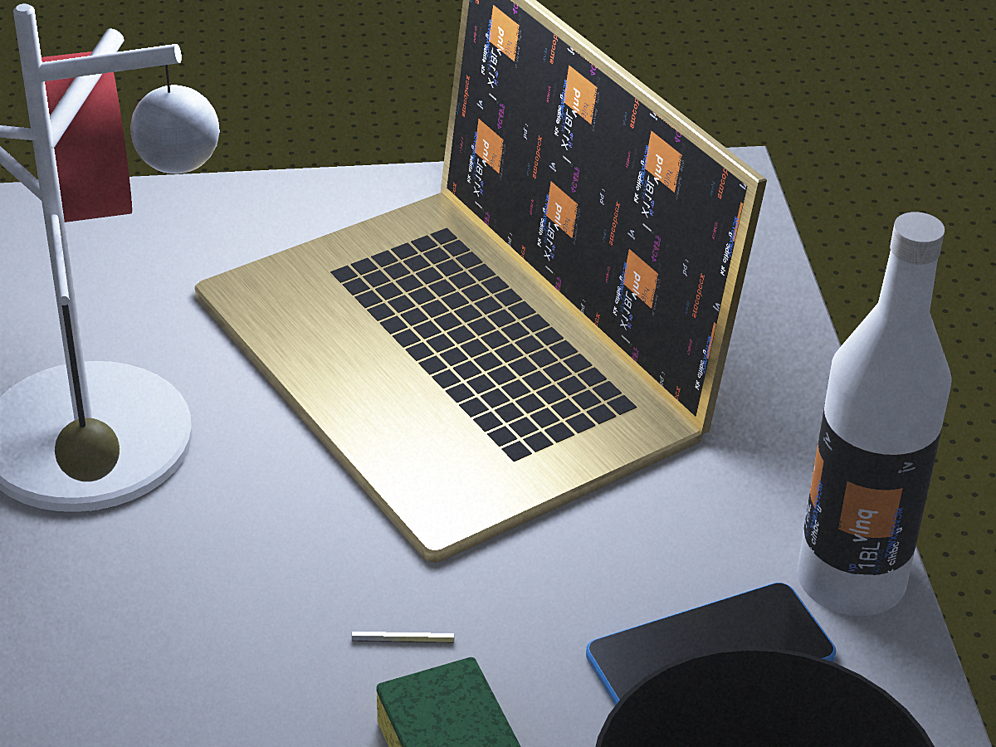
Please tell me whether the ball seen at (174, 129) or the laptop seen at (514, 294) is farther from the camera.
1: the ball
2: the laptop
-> 2
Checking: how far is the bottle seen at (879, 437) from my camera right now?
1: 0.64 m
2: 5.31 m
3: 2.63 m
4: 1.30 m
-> 4
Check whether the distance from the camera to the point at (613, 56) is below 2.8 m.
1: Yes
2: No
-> 2
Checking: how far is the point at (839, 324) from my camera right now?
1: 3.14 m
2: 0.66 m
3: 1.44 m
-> 1
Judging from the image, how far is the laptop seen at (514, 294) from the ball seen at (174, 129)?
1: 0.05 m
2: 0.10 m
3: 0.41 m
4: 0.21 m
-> 3
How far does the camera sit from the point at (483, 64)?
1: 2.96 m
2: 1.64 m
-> 2
